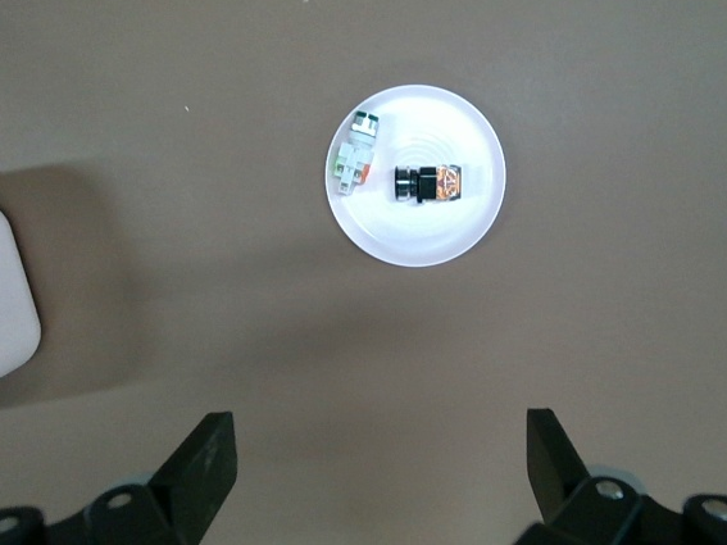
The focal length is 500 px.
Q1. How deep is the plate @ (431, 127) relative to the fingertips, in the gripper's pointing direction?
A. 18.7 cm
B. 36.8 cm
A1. B. 36.8 cm

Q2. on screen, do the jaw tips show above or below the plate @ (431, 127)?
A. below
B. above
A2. A. below

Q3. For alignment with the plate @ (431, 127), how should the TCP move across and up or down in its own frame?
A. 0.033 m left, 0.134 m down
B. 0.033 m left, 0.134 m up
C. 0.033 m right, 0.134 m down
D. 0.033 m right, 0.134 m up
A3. D. 0.033 m right, 0.134 m up

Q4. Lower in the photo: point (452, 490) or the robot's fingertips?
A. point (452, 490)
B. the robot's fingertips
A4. A. point (452, 490)

